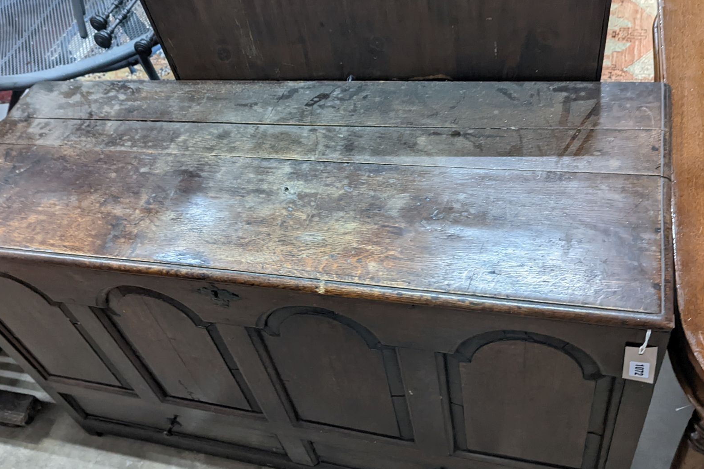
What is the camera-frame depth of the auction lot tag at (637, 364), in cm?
87.2
